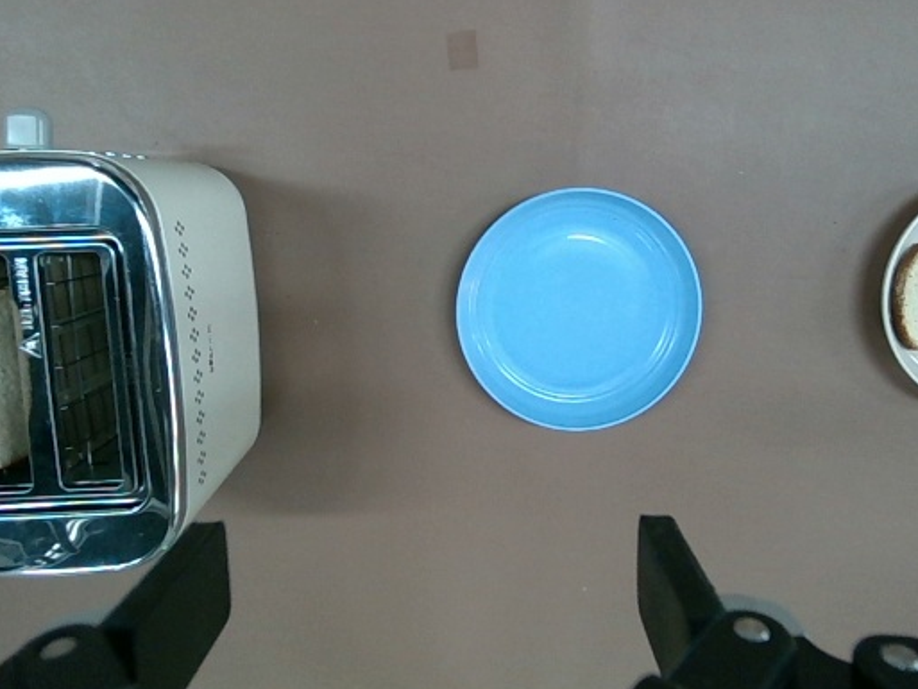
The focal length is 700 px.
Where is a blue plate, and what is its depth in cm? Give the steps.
Pixel: (580, 296)
Endpoints: (457, 309), (700, 309)
Size in the image = 700 - 457 = 243 px
True size ~ 19.8 cm
Depth = focal length * true size / size in the image = 700 * 19.8 / 243 = 57.0 cm
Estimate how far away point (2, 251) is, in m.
0.380
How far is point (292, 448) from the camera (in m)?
0.587
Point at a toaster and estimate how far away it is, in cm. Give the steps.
Pixel: (120, 256)
Endpoints: (69, 150), (100, 570)
Size in the image = sqrt((100 - 69)**2 + (570 - 150)**2) = 421 px
True size ~ 24.7 cm
Depth = focal length * true size / size in the image = 700 * 24.7 / 421 = 41.1 cm
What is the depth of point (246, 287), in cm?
52.8
